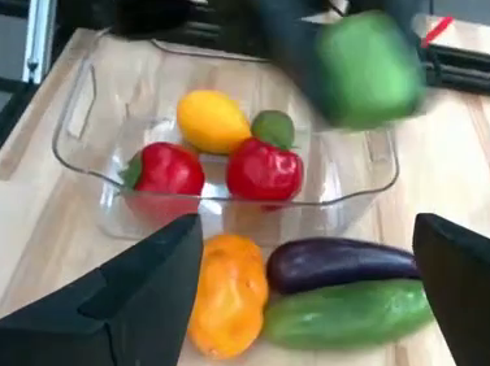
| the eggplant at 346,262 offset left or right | Right: 2 in |
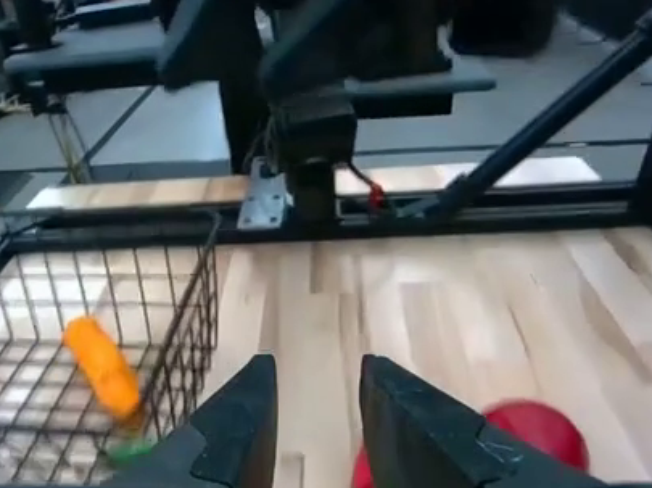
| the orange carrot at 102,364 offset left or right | Left: 6 in |
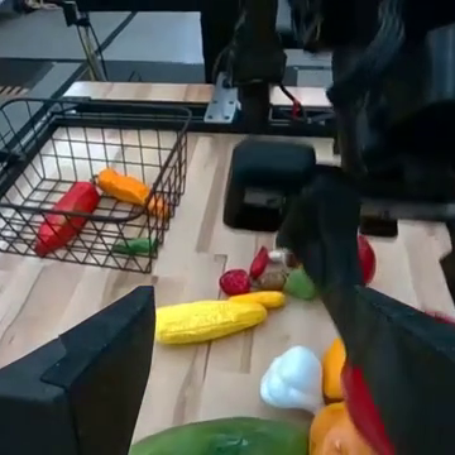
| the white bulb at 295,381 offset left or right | Right: 2 in |
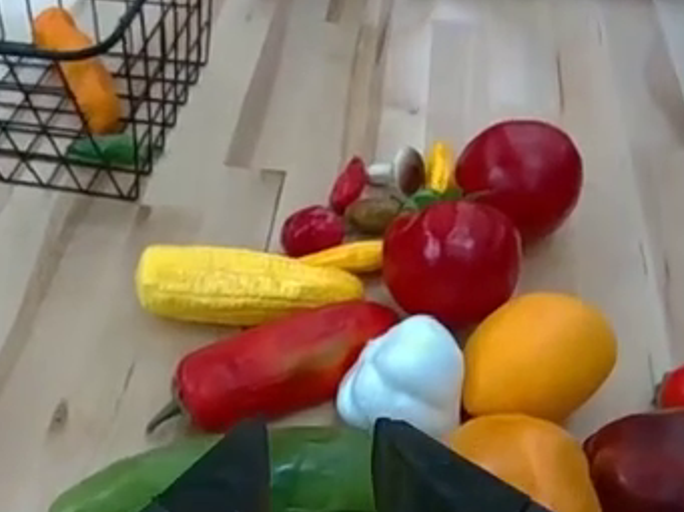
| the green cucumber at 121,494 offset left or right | Left: 3 in |
